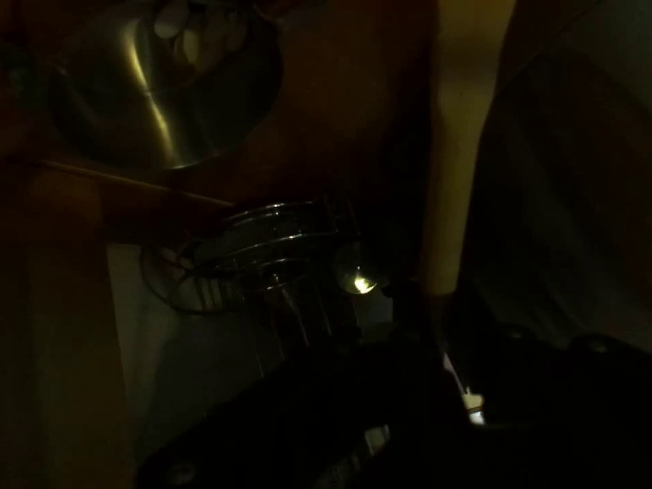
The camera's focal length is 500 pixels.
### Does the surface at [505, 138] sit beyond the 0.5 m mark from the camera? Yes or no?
No.

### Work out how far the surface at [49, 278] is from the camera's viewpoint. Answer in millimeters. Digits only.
269

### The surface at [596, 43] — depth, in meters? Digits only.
0.19

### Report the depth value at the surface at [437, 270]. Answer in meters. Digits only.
0.15

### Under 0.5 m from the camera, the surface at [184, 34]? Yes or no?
Yes.

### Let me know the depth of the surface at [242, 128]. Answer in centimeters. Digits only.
22

